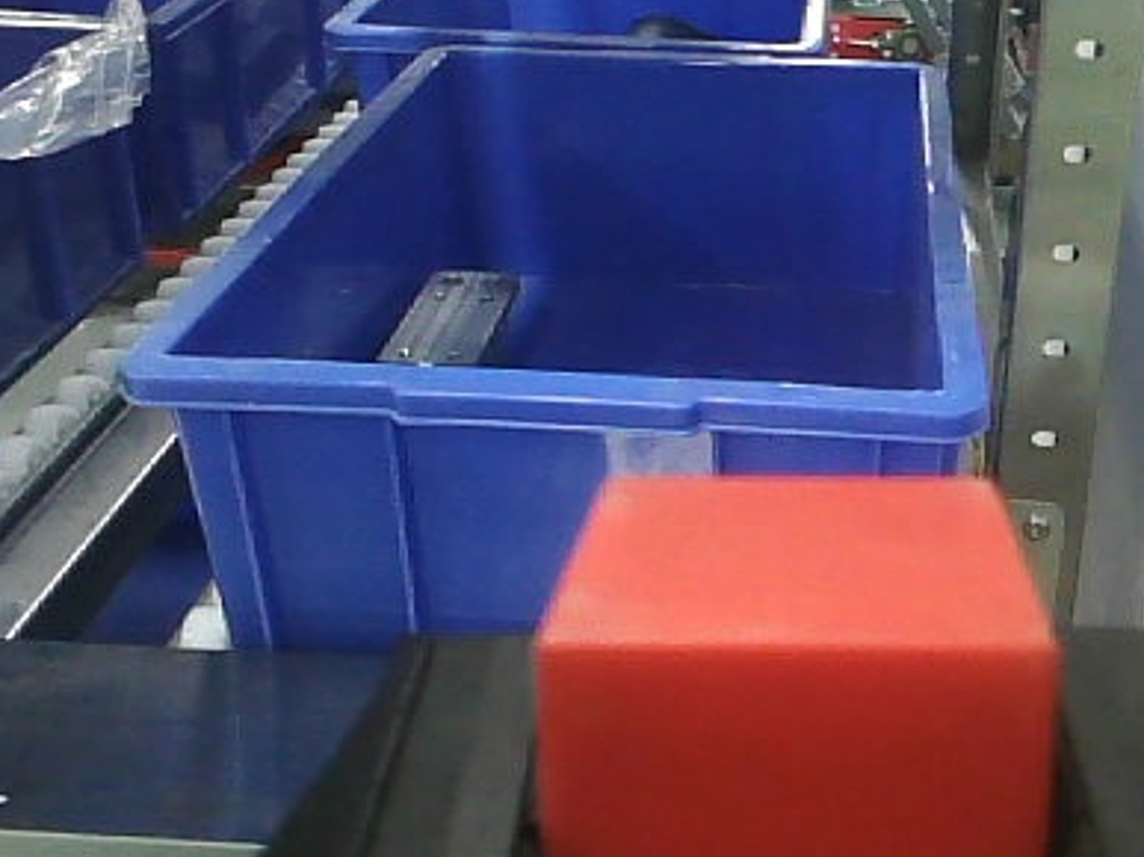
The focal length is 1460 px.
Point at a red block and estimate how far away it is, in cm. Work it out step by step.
Pixel: (799, 743)
Edges: (539, 784), (1053, 784)
Apparent size = 1053 - 539 = 514 px
Physical size ≈ 3.1 cm
Distance = focal length × physical size / apparent size = 1460 × 3.1 / 514 = 8.8 cm
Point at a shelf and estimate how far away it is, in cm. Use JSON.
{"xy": [1104, 119], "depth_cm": 68.1}
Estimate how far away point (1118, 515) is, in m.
0.889
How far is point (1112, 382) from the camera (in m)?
0.900
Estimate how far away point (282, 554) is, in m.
0.624
